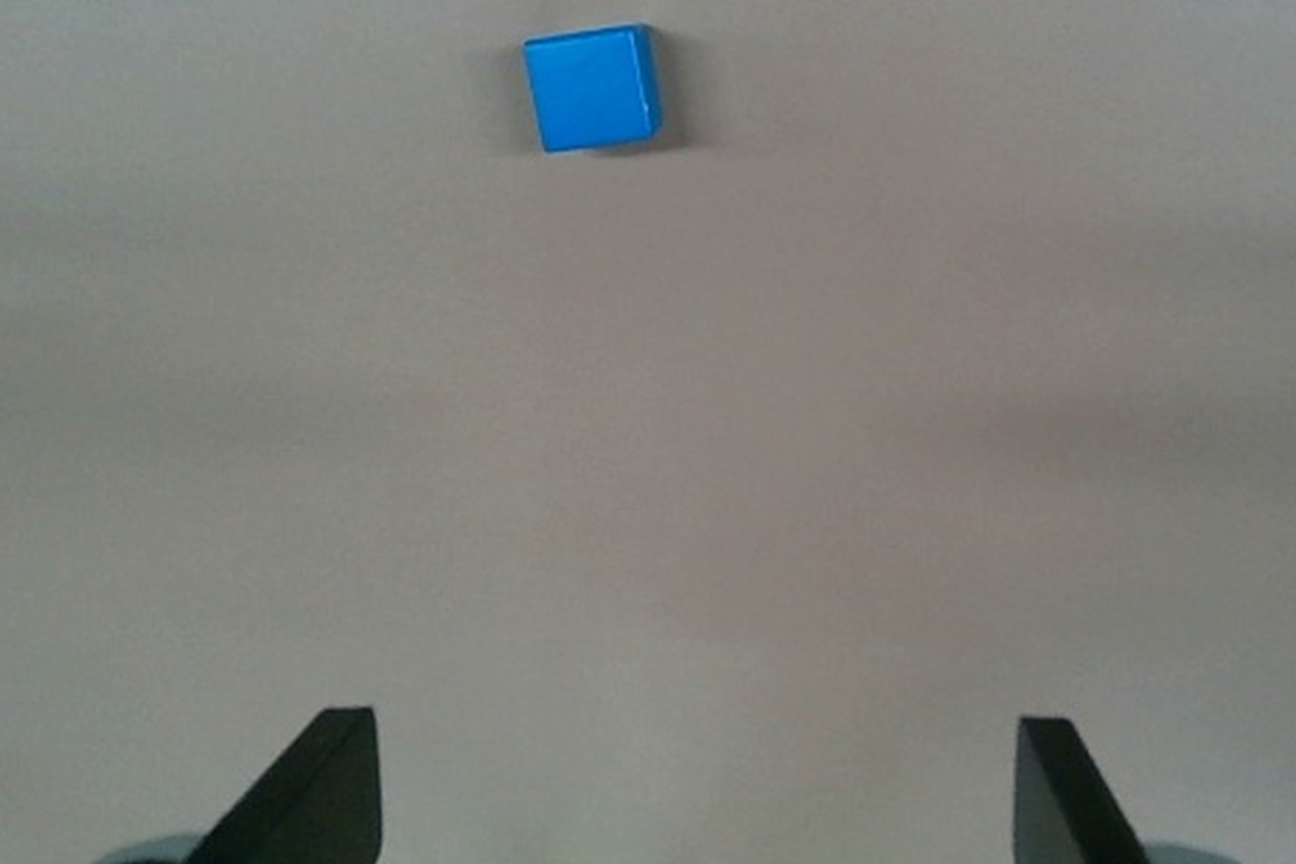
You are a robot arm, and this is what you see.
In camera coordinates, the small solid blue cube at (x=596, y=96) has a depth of 48.3 centimetres.
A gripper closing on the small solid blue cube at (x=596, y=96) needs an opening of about 5.5 centimetres.
